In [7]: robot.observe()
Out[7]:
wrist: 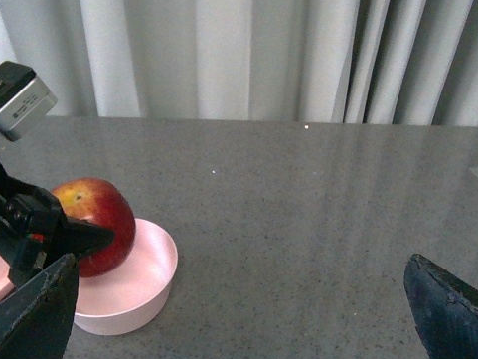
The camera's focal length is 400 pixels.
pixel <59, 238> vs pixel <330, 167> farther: pixel <330, 167>
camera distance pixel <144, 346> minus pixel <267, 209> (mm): -176
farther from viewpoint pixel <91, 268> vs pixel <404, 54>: pixel <404, 54>
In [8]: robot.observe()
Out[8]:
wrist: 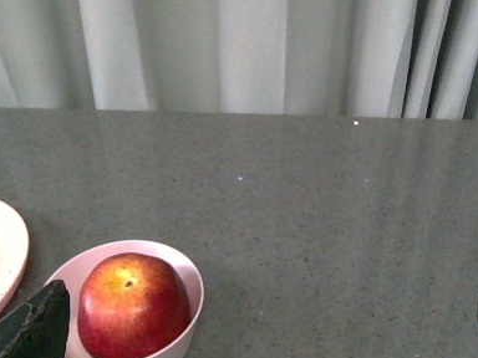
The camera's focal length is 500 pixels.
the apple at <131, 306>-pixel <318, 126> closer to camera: apple at <131, 306>
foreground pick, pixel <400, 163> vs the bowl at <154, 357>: bowl at <154, 357>
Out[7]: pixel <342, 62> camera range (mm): 650
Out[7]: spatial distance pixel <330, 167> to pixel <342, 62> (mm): 178
